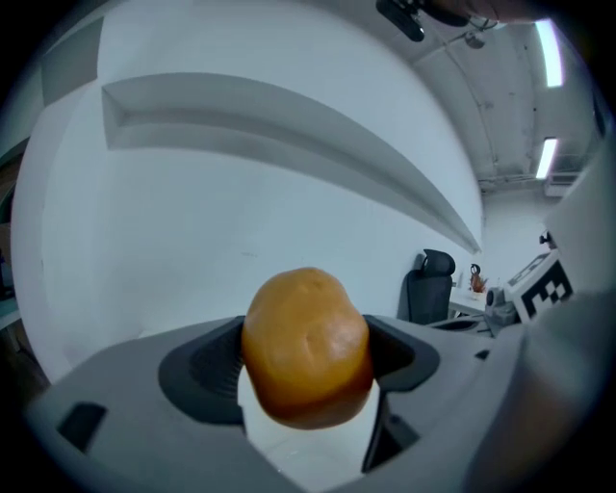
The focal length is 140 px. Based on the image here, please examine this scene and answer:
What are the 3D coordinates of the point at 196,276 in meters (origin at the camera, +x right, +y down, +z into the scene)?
(-0.319, 0.086, 0.351)

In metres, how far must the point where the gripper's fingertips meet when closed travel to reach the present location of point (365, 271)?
0.555

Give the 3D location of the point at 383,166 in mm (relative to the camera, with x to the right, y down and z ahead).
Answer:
(336, -362, 559)

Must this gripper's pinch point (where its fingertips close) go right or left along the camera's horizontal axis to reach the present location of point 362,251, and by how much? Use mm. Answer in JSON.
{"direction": "right", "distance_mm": 220}

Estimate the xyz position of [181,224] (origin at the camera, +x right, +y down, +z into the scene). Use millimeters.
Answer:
(-353, -61, 325)

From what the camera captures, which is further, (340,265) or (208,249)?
(340,265)

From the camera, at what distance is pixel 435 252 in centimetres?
77.1

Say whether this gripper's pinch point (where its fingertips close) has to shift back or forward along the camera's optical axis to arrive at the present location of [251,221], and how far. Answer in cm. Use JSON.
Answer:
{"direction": "forward", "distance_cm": 29.7}

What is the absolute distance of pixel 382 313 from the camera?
27.23 inches

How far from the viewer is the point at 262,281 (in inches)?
16.98

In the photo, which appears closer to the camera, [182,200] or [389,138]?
[182,200]

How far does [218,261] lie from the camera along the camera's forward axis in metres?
0.375

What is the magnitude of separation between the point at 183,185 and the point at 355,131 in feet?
1.812

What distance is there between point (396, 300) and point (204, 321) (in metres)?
0.912

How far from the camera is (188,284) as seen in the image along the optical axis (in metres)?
0.340

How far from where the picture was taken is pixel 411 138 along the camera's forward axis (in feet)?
1.578

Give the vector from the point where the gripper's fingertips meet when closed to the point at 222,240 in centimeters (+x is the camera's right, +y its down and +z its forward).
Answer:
(-25.1, -7.2, 26.7)

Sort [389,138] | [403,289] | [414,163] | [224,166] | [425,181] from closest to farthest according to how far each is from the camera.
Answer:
[224,166] → [389,138] → [414,163] → [425,181] → [403,289]

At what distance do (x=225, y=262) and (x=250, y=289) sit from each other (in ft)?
0.363

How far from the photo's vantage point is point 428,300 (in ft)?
2.449

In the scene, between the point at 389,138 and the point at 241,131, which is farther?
the point at 389,138

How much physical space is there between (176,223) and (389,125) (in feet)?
2.577

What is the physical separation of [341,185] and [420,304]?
32.88 inches

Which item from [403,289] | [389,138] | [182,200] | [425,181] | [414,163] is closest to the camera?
[182,200]

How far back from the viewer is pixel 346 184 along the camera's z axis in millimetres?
533

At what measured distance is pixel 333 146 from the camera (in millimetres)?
496

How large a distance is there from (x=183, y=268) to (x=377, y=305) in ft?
2.676
